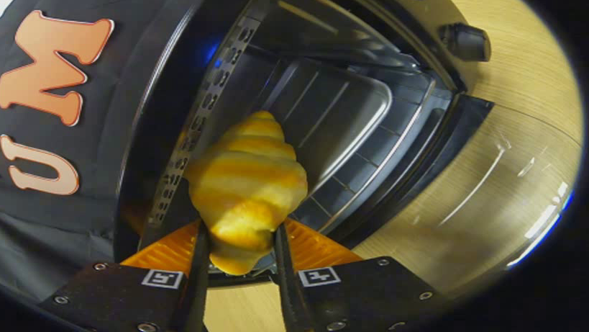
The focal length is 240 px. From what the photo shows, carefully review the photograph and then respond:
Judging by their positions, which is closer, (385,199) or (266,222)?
(266,222)

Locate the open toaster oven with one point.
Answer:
(321, 87)

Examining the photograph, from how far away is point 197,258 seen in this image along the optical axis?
8.9cm

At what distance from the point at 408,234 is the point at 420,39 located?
0.166m

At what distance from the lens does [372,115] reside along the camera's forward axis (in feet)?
0.448

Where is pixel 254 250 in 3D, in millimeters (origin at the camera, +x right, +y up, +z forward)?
(-19, -51, 117)

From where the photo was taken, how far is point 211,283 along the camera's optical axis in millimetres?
212

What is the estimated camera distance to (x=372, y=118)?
0.445 ft

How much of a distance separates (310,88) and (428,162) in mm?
129

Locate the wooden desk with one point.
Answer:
[523, 87]

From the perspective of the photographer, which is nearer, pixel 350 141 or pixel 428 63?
pixel 428 63

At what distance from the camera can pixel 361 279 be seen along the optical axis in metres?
0.072

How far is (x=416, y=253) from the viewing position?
0.164 m

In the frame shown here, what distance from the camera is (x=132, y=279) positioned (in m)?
0.057

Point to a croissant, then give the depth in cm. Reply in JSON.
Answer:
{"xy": [246, 188], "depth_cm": 11.8}

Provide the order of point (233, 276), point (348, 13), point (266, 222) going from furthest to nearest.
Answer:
point (233, 276) > point (266, 222) > point (348, 13)

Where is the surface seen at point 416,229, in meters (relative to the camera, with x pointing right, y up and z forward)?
(0.105, -0.062, 0.174)

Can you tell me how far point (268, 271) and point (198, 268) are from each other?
0.668 feet

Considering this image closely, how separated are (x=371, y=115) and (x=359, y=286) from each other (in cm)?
10.8

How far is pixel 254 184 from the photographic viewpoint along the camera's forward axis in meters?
0.119
